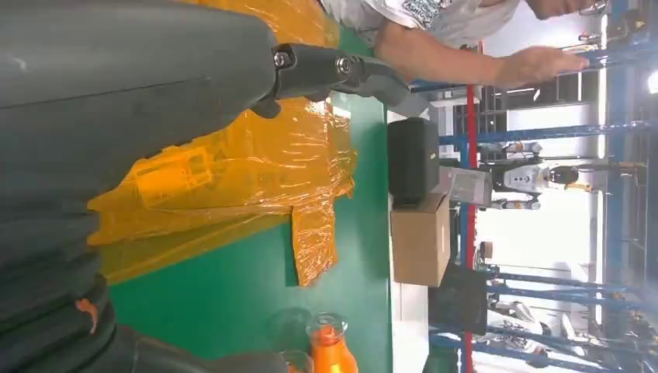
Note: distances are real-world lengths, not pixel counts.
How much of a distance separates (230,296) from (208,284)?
0.116 feet

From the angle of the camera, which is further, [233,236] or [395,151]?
[395,151]

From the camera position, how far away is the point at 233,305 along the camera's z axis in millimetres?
355

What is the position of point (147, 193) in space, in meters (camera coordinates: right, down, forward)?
(-0.148, 0.004, 0.262)

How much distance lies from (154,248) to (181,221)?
0.031 m

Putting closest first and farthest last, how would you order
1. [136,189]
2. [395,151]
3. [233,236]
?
[136,189]
[233,236]
[395,151]

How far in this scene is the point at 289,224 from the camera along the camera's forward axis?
0.456 metres

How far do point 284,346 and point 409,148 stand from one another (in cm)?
57.6

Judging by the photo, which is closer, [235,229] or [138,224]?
[138,224]

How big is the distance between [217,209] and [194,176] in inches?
1.70

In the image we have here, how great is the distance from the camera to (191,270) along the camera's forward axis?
30.6 cm

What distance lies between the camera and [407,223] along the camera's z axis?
0.862 metres

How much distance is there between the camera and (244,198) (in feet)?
1.202

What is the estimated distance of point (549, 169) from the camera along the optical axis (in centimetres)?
278.9

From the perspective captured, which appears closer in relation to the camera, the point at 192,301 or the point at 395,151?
the point at 192,301

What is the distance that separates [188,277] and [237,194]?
97mm

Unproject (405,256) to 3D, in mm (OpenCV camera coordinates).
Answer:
(189, 179, 878)

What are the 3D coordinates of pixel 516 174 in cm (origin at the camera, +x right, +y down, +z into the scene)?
(158.4, -12.2, 286.0)

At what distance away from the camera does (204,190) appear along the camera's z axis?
314 millimetres

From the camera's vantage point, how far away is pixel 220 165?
1.092 feet

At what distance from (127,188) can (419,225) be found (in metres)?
0.718

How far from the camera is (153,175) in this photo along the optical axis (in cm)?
26.7

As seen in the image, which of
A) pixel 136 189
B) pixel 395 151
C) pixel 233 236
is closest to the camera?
pixel 136 189
